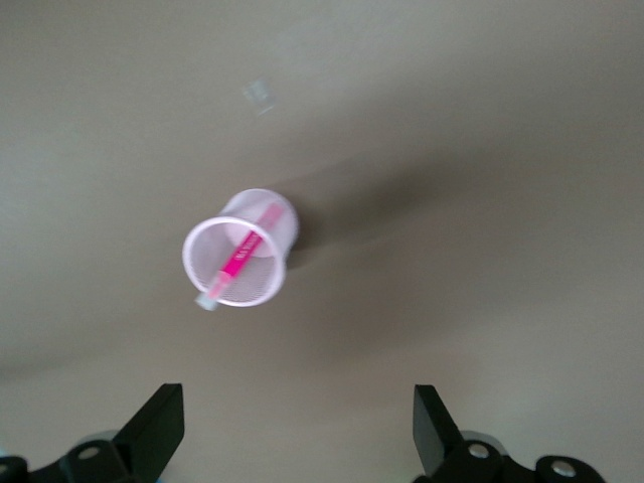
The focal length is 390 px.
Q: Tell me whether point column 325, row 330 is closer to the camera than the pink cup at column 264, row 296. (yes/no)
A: no
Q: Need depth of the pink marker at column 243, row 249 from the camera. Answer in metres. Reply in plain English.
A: The pink marker at column 243, row 249 appears at a camera distance of 0.377m.
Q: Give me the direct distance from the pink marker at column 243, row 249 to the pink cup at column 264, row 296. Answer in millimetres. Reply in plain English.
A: Between the pink marker at column 243, row 249 and the pink cup at column 264, row 296, the distance is 51mm.
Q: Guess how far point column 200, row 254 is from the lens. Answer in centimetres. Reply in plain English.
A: Point column 200, row 254 sits 36.7cm from the camera.
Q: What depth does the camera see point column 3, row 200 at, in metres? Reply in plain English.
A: Point column 3, row 200 is at a depth of 0.447m.
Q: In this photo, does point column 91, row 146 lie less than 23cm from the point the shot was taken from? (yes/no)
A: no
